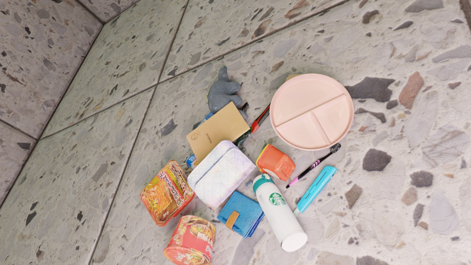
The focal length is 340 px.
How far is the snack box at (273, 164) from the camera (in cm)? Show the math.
Edges: (260, 153), (291, 174)
True size ≈ 10.6 cm
Size in the image = √((291 − 260)² + (174 − 153)²) = 37 px
Depth = focal length × true size / size in the image = 340 × 10.6 / 37 = 97.4 cm
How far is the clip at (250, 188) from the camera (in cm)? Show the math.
Edges: (251, 180), (254, 196)
True size ≈ 4.8 cm
Size in the image = √((254 − 251)² + (196 − 180)²) = 16 px
Depth = focal length × true size / size in the image = 340 × 4.8 / 16 = 102.0 cm
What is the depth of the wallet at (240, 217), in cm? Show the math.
Edges: (225, 204), (258, 224)
True size ≈ 11.2 cm
Size in the image = √((258 − 225)² + (224 − 204)²) = 39 px
Depth = focal length × true size / size in the image = 340 × 11.2 / 39 = 97.6 cm
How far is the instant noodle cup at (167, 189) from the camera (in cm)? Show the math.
Edges: (187, 175), (149, 213)
True size ≈ 18.2 cm
Size in the image = √((187 − 149)² + (213 − 175)²) = 54 px
Depth = focal length × true size / size in the image = 340 × 18.2 / 54 = 114.6 cm
